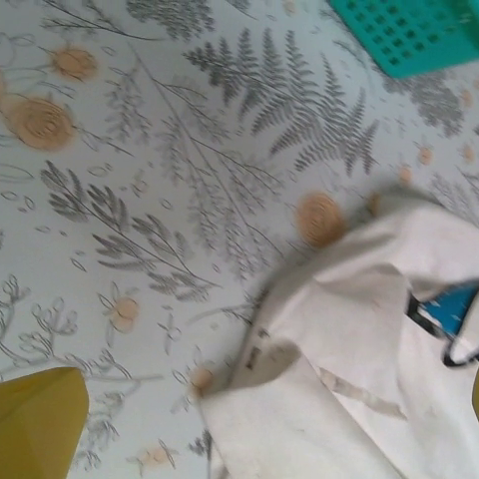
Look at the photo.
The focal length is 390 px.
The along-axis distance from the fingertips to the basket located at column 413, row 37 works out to 24.1cm.
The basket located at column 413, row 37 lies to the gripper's right.
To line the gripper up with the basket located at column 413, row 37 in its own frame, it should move 9.8cm to the right and 8.2cm up.
